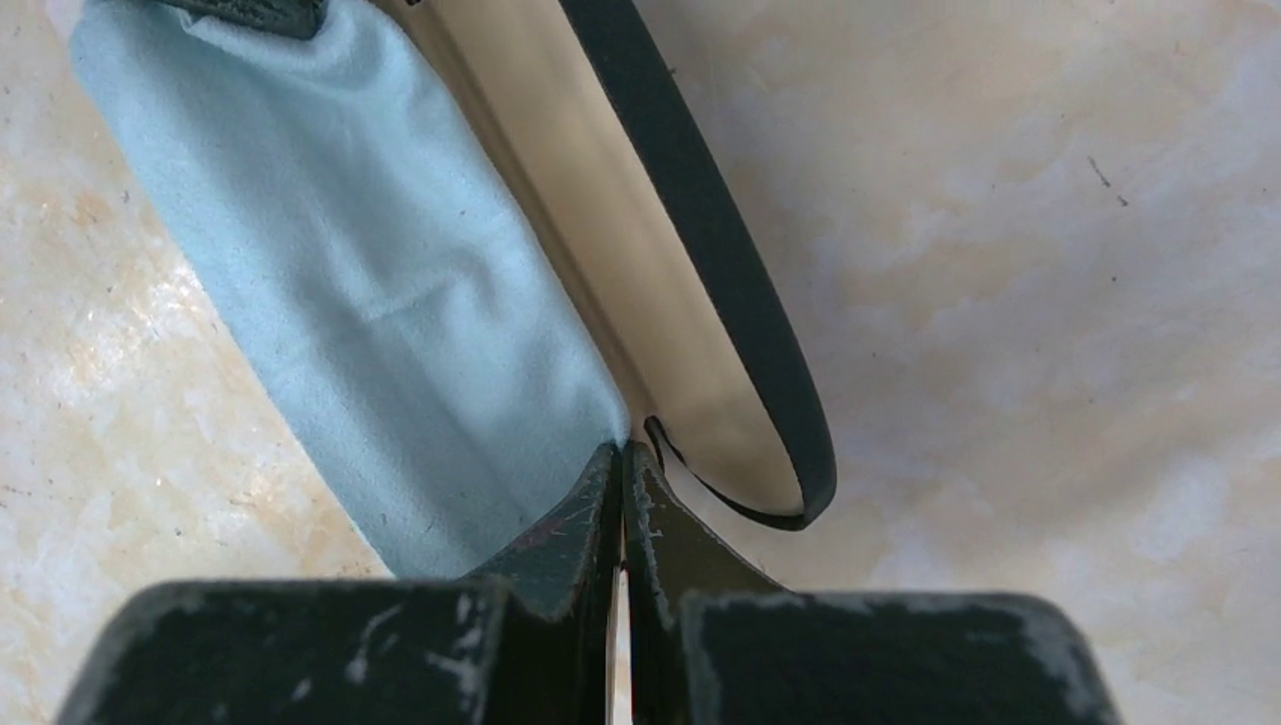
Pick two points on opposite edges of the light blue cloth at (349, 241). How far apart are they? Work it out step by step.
Real span ≈ 6.1 cm
Endpoints: (224, 318), (486, 158)
Span in pixels = √((486 - 224)² + (318 - 158)²) = 307 px
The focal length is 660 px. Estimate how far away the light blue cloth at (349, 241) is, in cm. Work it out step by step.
Distance = focal length · real span / span in pixels = 660 · 6.1 / 307 = 13.1 cm
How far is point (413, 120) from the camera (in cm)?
13.7
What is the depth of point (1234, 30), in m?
0.12
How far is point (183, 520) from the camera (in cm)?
21.5
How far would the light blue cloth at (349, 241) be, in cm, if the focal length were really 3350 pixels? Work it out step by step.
Distance = focal length · real span / span in pixels = 3350 · 6.1 / 307 = 66.6 cm
